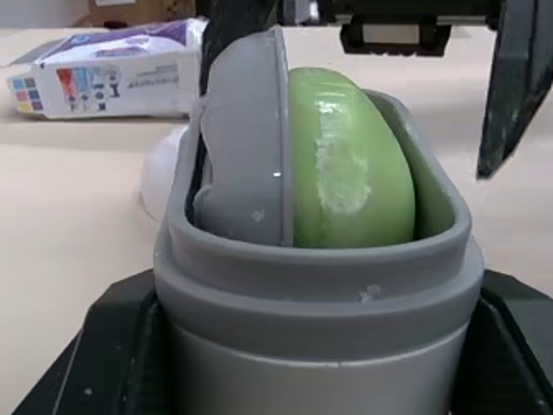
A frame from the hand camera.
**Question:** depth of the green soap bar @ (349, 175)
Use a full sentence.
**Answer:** From the lens, the green soap bar @ (349, 175) is about 8.1 centimetres away.

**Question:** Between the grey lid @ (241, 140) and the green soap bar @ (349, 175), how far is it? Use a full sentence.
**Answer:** The distance from the green soap bar @ (349, 175) to the grey lid @ (241, 140) is 1.4 centimetres.

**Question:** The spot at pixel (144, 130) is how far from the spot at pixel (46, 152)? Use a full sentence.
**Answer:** The segment joining the spot at pixel (46, 152) and the spot at pixel (144, 130) has a length of 5.6 centimetres.

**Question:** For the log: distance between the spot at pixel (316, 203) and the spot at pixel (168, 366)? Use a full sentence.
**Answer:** As the crow flies, the spot at pixel (316, 203) to the spot at pixel (168, 366) is 2.8 centimetres.

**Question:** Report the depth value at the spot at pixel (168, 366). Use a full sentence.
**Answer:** The range from the camera to the spot at pixel (168, 366) is 8.1 centimetres.

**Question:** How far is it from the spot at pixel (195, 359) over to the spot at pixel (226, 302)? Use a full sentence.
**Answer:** distance from the spot at pixel (195, 359) to the spot at pixel (226, 302) is roughly 1.1 centimetres

